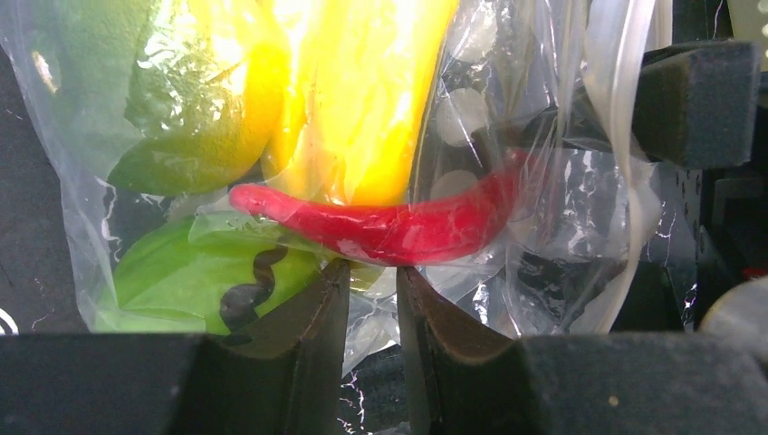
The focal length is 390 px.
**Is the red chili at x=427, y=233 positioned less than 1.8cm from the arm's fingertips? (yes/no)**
no

